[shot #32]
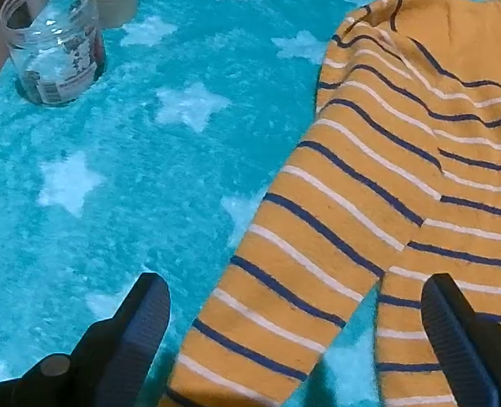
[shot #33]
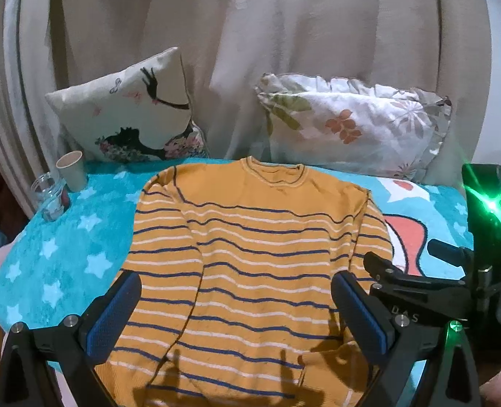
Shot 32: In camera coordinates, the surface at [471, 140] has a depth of 29 centimetres.
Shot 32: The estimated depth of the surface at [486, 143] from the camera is 28 centimetres.
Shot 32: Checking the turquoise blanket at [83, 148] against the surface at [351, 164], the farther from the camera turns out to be the turquoise blanket at [83, 148].
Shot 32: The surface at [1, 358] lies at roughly 23 centimetres from the camera.
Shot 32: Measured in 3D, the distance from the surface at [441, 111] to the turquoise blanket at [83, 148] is 28 centimetres.
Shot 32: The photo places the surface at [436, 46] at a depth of 33 centimetres.
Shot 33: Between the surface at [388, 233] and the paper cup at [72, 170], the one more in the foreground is the surface at [388, 233].
